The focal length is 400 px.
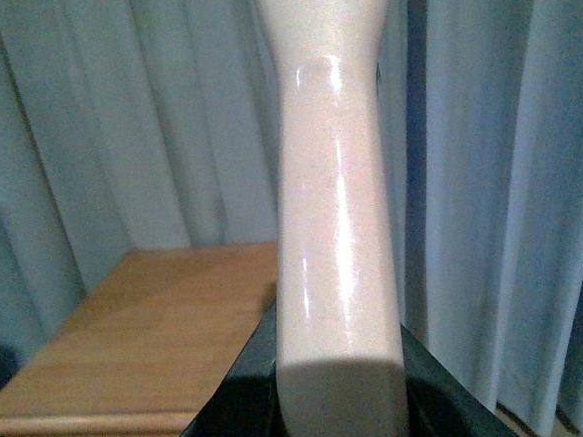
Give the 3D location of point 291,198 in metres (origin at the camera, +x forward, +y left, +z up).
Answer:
(0.081, 0.000, 0.004)

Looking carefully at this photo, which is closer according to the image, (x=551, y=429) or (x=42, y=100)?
(x=42, y=100)

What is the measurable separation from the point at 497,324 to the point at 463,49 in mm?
509

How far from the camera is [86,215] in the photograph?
76.3 cm

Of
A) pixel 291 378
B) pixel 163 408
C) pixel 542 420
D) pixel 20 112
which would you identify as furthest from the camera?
pixel 542 420

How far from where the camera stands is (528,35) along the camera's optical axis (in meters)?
0.539

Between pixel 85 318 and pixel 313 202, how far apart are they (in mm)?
679

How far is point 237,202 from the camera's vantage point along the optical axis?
2.393 feet

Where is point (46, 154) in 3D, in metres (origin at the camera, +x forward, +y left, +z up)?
(0.715, 0.447, 0.118)

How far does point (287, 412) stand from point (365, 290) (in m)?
0.025

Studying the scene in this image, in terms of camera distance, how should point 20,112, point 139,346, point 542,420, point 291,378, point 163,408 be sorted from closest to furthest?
1. point 291,378
2. point 163,408
3. point 139,346
4. point 20,112
5. point 542,420

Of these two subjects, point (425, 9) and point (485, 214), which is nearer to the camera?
point (425, 9)

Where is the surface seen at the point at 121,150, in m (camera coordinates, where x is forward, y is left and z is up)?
(0.694, 0.299, 0.120)

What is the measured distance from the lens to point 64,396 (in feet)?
1.582

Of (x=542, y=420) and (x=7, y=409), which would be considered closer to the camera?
(x=7, y=409)

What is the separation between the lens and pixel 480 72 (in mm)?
611

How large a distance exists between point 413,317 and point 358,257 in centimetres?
78.1

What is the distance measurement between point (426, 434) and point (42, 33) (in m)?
0.786

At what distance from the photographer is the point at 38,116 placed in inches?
27.04

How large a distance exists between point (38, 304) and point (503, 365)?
3.163 ft

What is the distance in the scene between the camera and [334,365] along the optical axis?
67mm

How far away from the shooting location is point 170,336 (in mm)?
565

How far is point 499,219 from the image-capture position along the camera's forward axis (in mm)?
684
